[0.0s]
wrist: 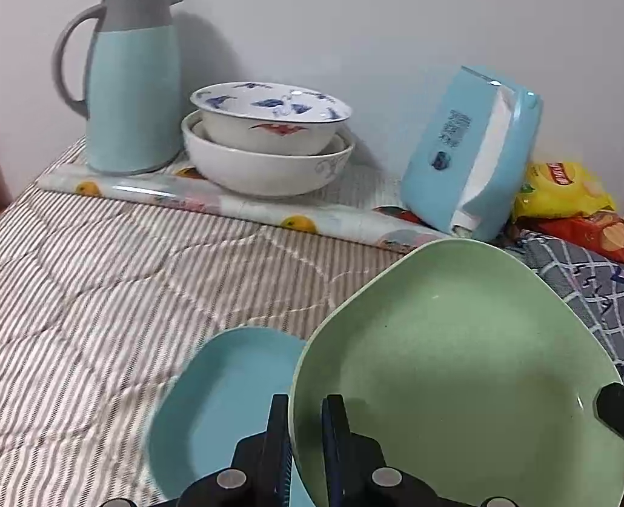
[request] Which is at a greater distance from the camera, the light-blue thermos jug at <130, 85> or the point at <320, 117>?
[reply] The point at <320, 117>
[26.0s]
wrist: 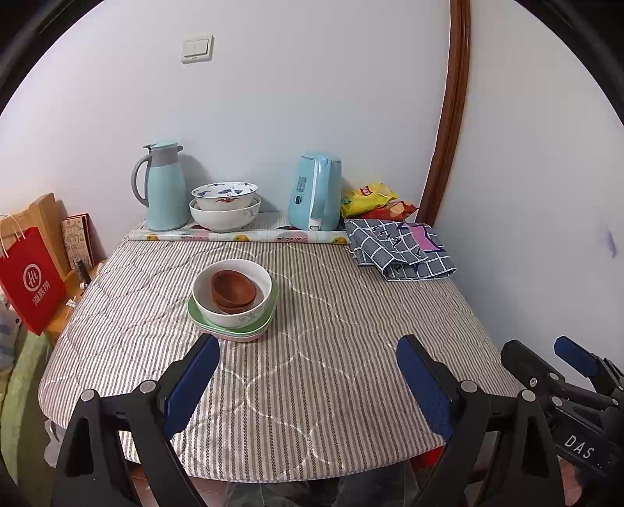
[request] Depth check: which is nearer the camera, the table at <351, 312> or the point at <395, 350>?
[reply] The point at <395, 350>
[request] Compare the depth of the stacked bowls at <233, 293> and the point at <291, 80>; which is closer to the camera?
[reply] The stacked bowls at <233, 293>
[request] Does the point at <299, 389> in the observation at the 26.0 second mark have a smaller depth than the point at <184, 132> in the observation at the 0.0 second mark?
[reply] Yep
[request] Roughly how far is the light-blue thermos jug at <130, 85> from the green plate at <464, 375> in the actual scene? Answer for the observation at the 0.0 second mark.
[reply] 0.413 meters
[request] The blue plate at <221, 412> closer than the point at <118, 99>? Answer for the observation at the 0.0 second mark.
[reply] Yep
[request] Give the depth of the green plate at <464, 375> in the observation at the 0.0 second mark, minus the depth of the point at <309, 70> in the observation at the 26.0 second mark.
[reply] -0.355 meters
